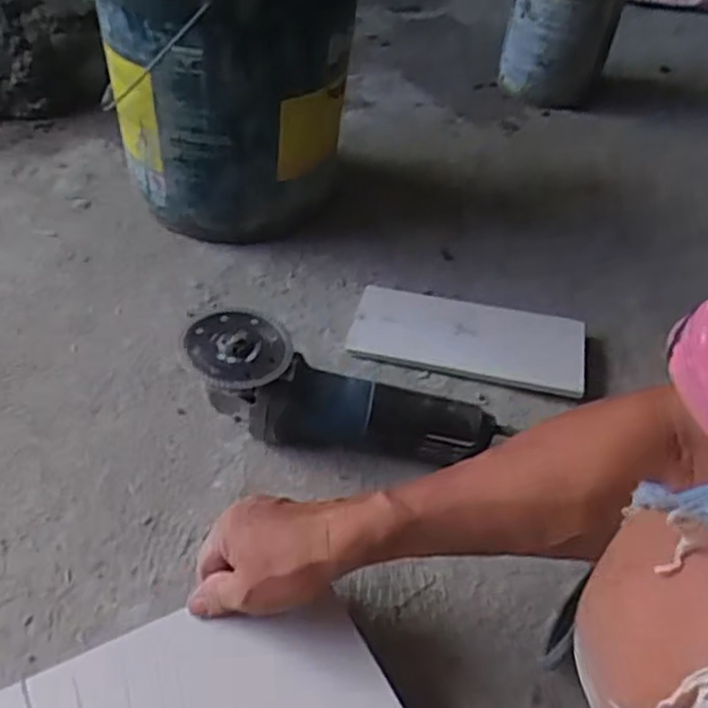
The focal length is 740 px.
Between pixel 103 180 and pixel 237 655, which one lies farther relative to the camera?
pixel 103 180

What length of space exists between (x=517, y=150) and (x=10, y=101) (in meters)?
0.728

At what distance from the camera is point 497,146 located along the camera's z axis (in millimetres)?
1101

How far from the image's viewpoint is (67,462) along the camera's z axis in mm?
642

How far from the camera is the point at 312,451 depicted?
0.679 m

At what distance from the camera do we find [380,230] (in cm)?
93.7

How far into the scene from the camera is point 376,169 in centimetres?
95.4

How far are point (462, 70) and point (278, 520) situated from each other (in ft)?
3.267

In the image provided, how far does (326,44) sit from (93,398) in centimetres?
42.0

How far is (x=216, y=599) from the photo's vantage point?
512mm

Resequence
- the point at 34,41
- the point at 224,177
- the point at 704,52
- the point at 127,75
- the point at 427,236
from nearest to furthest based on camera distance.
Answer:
the point at 127,75
the point at 224,177
the point at 427,236
the point at 34,41
the point at 704,52

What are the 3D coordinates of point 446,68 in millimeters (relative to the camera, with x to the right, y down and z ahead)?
(155, -481, 1264)

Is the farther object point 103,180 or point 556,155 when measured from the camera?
point 556,155

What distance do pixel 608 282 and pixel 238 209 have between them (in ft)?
1.453

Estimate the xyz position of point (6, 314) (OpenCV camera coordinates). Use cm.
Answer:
(-36.6, -4.2, 76.1)

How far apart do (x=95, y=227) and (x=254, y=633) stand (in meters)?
0.545

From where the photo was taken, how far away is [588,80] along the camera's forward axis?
1174 millimetres

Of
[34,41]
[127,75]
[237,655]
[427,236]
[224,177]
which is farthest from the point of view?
[34,41]

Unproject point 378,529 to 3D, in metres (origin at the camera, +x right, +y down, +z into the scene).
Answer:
(0.015, 0.109, 0.466)

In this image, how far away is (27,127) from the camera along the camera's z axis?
3.322 feet

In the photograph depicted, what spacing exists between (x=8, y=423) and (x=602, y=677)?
56.8 centimetres

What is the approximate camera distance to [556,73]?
1.134 metres

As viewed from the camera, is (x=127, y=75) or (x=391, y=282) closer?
(x=127, y=75)
